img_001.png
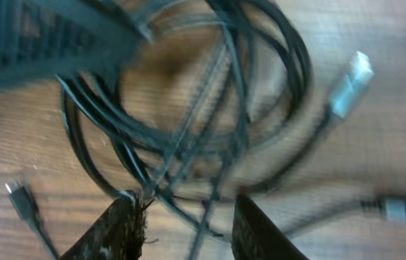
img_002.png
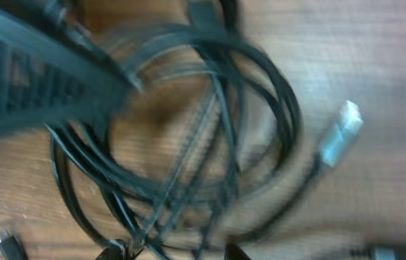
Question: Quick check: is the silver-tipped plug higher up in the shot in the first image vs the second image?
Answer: yes

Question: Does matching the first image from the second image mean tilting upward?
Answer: no

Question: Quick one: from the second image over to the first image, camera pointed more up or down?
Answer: down

